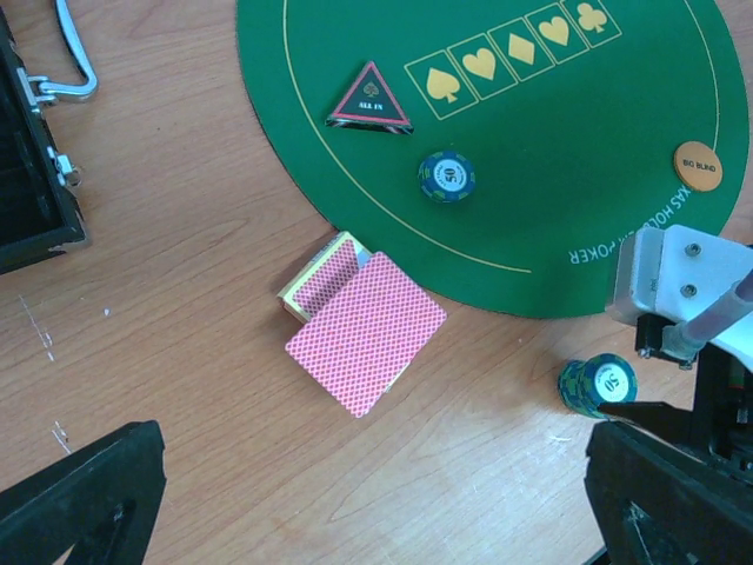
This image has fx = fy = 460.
Q1. Annotating this image, I draw a line starting at the blue chip at x=445, y=171 and ending at the gripper. Does it head left or right?
A1. Left

Q2. Which of the red-backed card deck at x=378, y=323 or the dark triangular button at x=370, y=106 leaves more empty space between itself and the top of the image?
A2. The red-backed card deck

